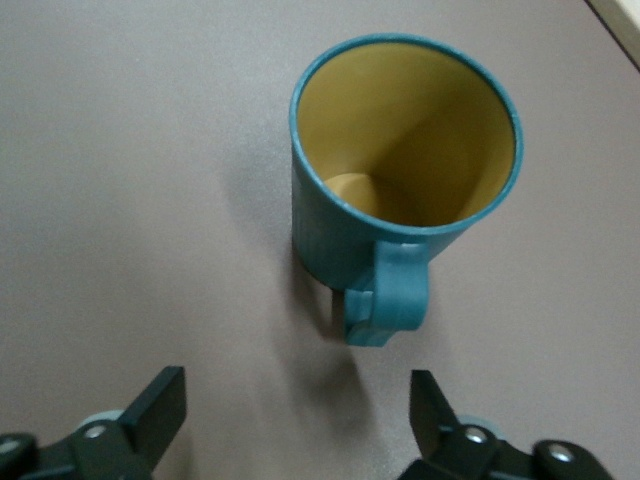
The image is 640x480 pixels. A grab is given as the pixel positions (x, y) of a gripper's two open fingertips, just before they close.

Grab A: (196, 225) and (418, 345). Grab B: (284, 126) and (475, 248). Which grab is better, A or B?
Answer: B

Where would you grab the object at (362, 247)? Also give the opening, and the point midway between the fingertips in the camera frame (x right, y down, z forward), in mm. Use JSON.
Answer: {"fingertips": [[285, 125], [476, 247]], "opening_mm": 90, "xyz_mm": [21, -24, 153]}

